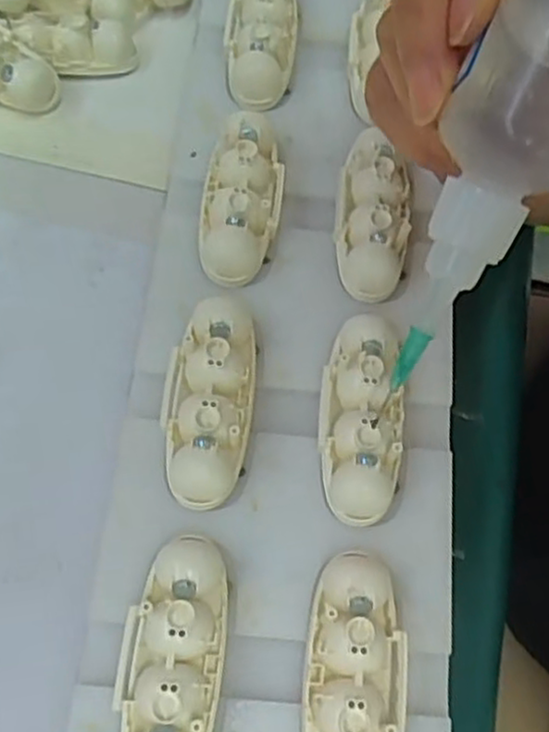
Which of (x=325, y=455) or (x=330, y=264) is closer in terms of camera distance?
(x=325, y=455)

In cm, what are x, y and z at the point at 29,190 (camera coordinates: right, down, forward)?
(-9.0, -6.4, 27.0)

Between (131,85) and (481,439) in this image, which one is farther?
(131,85)

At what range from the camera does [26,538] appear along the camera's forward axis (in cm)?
22.0

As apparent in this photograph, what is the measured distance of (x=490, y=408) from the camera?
24.3 cm

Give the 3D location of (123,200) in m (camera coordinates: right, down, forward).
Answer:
(-0.056, -0.061, 0.270)

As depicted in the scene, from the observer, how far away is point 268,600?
0.196 m

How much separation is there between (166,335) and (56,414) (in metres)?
0.046

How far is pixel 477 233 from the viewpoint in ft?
0.562

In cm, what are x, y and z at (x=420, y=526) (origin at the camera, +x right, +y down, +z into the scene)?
(4.3, 4.7, 20.7)

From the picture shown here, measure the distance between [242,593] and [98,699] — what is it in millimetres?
45

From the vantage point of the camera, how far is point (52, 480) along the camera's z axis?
0.747ft

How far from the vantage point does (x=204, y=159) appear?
25.4 centimetres

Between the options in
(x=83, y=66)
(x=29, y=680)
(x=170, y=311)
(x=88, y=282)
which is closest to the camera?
(x=29, y=680)

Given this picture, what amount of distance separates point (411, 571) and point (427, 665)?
0.025 metres

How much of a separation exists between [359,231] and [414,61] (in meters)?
0.073

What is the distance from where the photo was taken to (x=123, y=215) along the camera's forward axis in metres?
0.268

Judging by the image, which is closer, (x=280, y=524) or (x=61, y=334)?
(x=280, y=524)

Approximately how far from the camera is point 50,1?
296mm

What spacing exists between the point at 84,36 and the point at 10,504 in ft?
0.588

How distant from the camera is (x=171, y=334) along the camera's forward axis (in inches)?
8.93

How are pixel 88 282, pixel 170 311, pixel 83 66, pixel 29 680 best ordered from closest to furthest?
1. pixel 29 680
2. pixel 170 311
3. pixel 88 282
4. pixel 83 66

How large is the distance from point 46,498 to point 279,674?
0.090 metres
